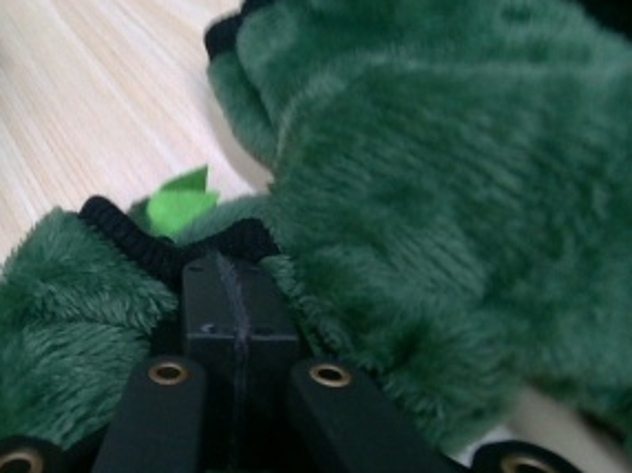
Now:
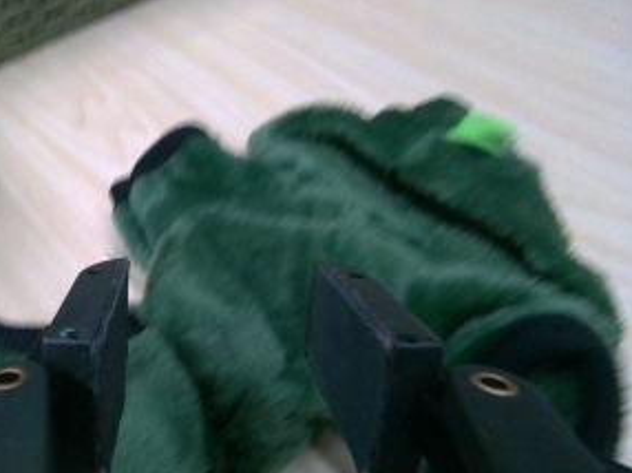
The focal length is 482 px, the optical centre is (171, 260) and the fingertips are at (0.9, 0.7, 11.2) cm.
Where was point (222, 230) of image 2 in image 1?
[395, 86]
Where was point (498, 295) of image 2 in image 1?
out of view
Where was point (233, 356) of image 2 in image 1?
[397, 276]
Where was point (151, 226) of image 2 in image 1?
[272, 82]
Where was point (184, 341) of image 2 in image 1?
[316, 258]
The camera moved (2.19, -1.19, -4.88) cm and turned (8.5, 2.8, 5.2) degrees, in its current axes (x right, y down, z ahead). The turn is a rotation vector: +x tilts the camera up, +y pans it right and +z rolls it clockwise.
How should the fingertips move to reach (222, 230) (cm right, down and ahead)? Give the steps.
Same point in image 1: (395, 86)
Lens distortion: small
Without the rotation = (395, 86) rotated by (-8.5, -2.8, -5.2) degrees = (346, 149)
Disparity in x = 346 - 222 = 124 px
Pixels from centre = 346 - 171 = 175 px
Depth = (focal length * move right - pixels from centre * move ahead) / disparity = (482 * 2.19 - 175 * (-4.88)) / 124 = (1055.58 - (-854)) / 124 = 1909.58 / 124 = 15.4 cm
Right of the camera = (x - centre x) * depth / focal length = (222 - 171) * 15.4 / 482 = 1.6 cm
Down from the camera = (y - centre y) * depth / focal length = (230 - 260) * 15.4 / 482 = -1.0 cm
Offset = (right, down, depth) - fingertips = (1.6, -1.0, 15.4) - (0.9, 0.7, 11.2) = (0.7, -1.7, 4.2) cm
Between the fingers? no
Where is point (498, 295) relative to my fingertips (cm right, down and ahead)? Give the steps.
Same point in image 1: out of view, so can't triangulate
Estimated depth ~ 11.6 cm
Right of the camera = (x - centre x) * depth / focal length = (498 - 171) * 11.6 / 482 = 7.9 cm
Down from the camera = (y - centre y) * depth / focal length = (295 - 260) * 11.6 / 482 = 0.8 cm
Offset = (right, down, depth) - fingertips = (7.9, 0.8, 11.6) - (0.9, 0.7, 11.2) = (7.0, 0.1, 0.4) cm
Between the fingers? no
